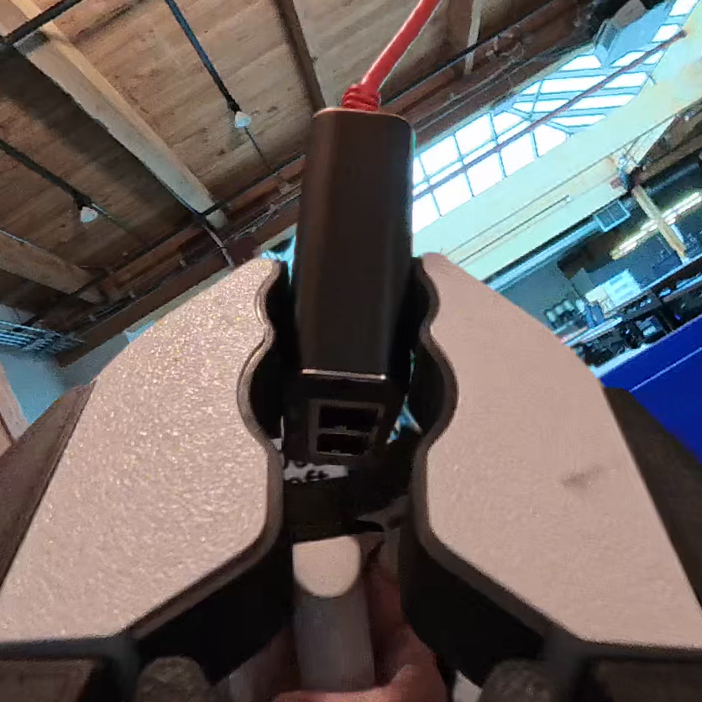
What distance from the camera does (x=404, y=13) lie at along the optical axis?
15.729 feet

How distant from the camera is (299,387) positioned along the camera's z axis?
11.5 cm

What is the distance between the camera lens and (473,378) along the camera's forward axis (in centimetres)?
9.6

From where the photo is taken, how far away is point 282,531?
7.7 centimetres

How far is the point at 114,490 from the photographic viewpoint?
0.08 m

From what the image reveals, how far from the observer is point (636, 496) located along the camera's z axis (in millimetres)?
79
